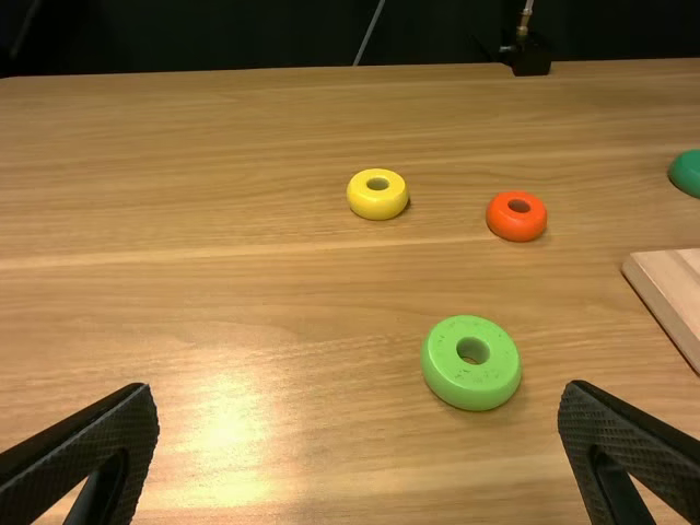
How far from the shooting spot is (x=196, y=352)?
0.247 meters

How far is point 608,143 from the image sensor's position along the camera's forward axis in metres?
0.421

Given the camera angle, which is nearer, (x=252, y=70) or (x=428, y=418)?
(x=428, y=418)

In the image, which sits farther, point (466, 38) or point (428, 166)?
point (466, 38)

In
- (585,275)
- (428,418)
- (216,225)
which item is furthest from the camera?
(216,225)

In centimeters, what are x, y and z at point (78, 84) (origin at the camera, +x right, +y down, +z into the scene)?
(-34.2, -21.8, 52.5)

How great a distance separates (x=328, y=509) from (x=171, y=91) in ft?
1.621

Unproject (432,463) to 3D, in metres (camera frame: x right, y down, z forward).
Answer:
(0.037, 0.096, 0.202)

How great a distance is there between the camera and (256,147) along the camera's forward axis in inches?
16.34

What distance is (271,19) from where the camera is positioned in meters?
0.532

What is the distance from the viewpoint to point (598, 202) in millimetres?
350

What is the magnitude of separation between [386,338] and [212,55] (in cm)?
47.8

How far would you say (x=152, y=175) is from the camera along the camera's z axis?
380 mm

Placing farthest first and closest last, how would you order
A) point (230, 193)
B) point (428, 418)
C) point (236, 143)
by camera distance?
point (236, 143) → point (230, 193) → point (428, 418)

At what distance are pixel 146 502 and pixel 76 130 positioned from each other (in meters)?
0.399

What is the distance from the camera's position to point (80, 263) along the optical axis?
29.9 centimetres

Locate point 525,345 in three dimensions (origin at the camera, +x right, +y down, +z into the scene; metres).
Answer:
(0.101, 0.050, 0.250)

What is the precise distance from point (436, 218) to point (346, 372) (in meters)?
0.154

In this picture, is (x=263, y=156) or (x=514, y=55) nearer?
(x=263, y=156)

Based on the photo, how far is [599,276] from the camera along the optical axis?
11.43 inches

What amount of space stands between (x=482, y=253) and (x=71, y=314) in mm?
276

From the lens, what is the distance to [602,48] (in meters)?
0.587

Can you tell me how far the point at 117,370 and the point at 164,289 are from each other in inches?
2.42
